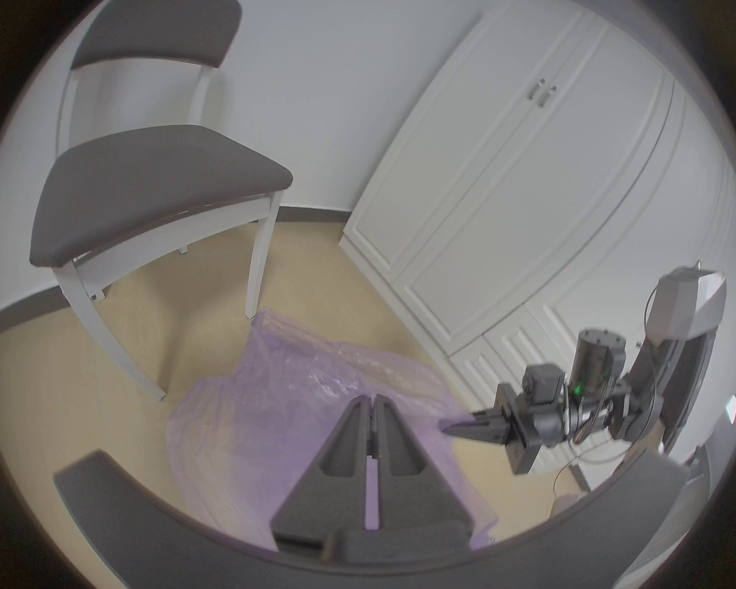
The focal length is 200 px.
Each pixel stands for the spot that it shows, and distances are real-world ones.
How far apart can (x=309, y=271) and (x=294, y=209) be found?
385 mm

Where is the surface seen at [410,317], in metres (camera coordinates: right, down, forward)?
(0.189, 0.096, 0.879)

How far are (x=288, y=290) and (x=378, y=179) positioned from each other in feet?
1.994

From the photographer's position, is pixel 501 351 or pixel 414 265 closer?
pixel 501 351

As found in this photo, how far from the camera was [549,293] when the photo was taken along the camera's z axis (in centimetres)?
49.5

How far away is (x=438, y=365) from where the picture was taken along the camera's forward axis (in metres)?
0.831

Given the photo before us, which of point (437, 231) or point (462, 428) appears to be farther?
point (437, 231)

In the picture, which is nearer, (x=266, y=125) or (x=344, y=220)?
(x=266, y=125)

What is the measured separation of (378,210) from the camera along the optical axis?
2.779 ft

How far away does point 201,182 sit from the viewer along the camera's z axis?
175mm

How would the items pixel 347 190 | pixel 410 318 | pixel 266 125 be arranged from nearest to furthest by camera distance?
pixel 266 125 → pixel 410 318 → pixel 347 190

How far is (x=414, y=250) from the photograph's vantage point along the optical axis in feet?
2.567

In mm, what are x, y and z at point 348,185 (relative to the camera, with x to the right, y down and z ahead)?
(-112, -627, 1035)

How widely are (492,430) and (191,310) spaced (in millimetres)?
708

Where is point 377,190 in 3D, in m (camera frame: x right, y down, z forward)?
(0.043, -0.469, 0.821)

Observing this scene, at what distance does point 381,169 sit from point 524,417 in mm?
927

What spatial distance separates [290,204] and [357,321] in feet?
2.189

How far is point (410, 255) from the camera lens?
80.0 centimetres

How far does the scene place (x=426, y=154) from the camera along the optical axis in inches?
25.38

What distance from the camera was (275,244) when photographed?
2.691ft

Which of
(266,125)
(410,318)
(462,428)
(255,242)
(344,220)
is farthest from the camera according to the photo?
(344,220)

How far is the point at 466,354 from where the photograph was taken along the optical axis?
2.387 feet

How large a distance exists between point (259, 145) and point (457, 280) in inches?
35.62
